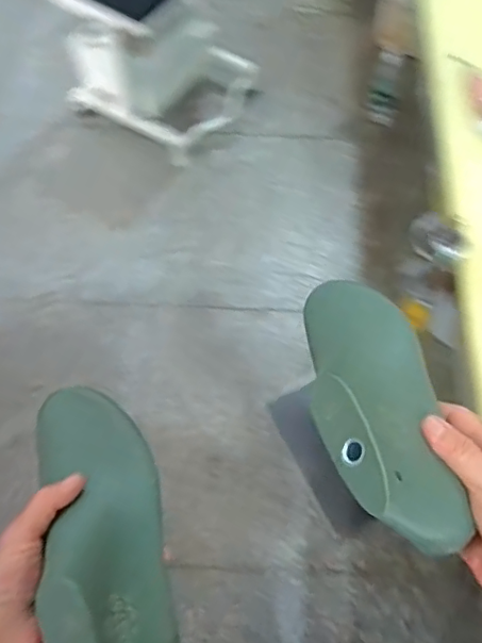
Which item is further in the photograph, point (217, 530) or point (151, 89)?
point (151, 89)

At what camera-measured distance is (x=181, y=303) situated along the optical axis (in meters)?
1.624

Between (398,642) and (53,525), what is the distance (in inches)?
40.78

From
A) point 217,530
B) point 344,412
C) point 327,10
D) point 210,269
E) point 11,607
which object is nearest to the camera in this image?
point 344,412

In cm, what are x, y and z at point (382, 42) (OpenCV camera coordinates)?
(48.4, -95.4, 195.8)

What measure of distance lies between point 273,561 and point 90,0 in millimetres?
1527

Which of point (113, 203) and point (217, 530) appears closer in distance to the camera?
point (217, 530)

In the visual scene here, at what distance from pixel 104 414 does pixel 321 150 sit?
4.853 feet

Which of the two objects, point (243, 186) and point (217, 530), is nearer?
point (217, 530)

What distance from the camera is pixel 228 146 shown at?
1844 mm

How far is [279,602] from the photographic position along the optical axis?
1260 millimetres

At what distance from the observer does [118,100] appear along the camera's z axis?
1729 millimetres

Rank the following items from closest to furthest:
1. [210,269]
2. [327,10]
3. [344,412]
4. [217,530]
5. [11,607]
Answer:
[344,412], [11,607], [217,530], [210,269], [327,10]

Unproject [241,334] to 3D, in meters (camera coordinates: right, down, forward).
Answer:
(0.003, 0.033, 1.538)

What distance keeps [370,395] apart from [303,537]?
1.049 metres

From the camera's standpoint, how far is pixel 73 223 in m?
1.771

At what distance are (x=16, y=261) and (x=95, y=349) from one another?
35.9 centimetres

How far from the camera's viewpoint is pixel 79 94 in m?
1.810

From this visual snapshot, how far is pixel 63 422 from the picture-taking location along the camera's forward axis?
1.522ft

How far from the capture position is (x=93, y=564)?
395 millimetres

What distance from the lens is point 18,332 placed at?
5.259ft

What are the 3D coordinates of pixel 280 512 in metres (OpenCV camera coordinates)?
(0.091, 0.422, 1.330)

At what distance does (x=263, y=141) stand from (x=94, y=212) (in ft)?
1.824
